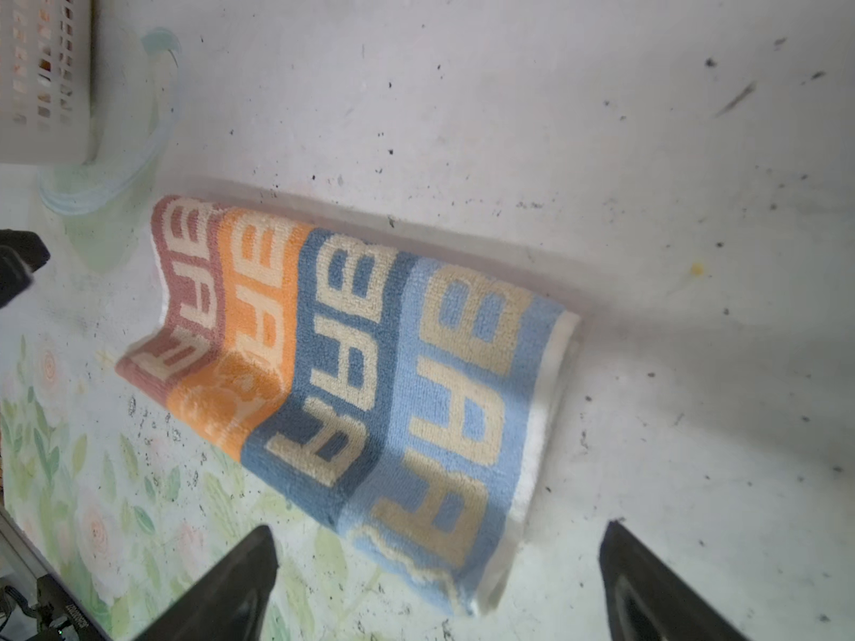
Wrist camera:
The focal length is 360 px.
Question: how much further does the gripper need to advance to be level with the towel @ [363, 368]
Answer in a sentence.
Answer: Ignoring sideways offset, the towel @ [363, 368] is ahead of the fingertips along the tool axis by 84 millimeters.

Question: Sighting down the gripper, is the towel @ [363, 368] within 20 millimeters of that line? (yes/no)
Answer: No

